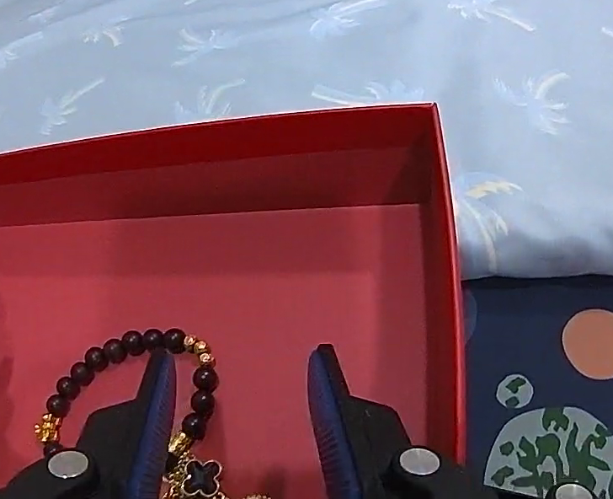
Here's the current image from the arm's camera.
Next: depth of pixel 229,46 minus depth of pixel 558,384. ~11.8 cm
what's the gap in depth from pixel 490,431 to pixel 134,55 ~14.2 cm
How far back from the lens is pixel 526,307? ~18.8 cm
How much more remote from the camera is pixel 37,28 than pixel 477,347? ~19.3 cm
